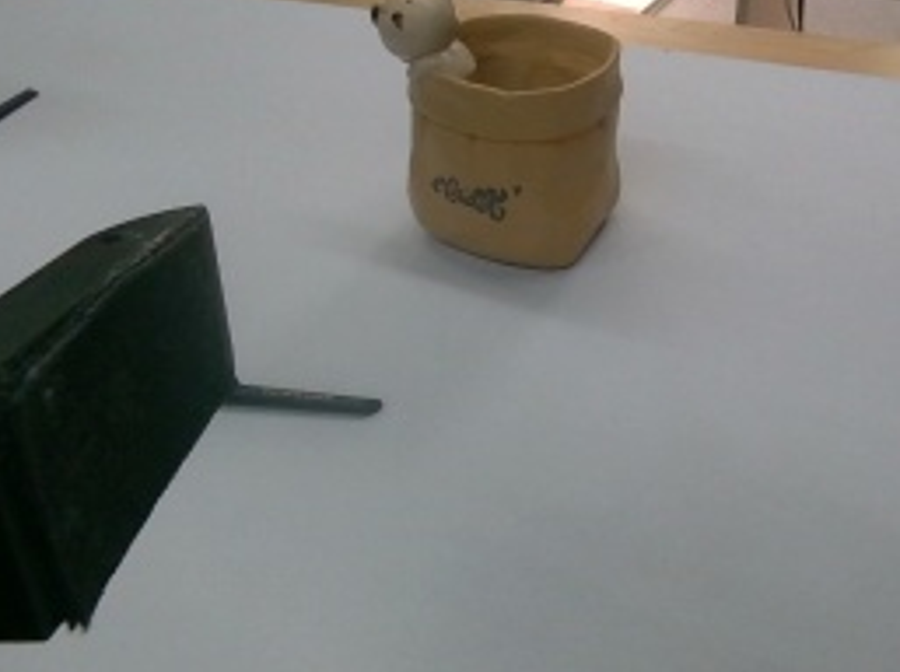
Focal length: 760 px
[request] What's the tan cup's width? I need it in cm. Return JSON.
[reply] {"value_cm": 7.6}
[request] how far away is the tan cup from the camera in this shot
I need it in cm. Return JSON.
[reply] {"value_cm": 26.7}
